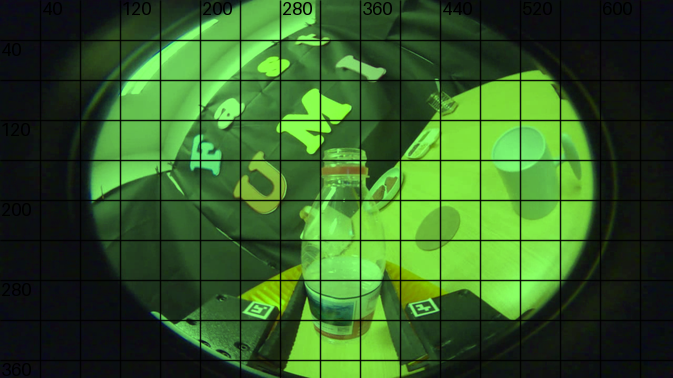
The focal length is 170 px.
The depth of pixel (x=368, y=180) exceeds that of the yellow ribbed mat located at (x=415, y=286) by 0.727 m.
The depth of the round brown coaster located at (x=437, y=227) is 0.279 m.
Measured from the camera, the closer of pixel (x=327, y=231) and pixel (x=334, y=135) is pixel (x=327, y=231).
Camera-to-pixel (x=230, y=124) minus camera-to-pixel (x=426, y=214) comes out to 0.495 m.
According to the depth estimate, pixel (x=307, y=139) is 0.818 m from the camera.
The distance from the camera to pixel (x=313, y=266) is 0.097 m.
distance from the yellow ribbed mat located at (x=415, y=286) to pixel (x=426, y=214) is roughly 0.285 m
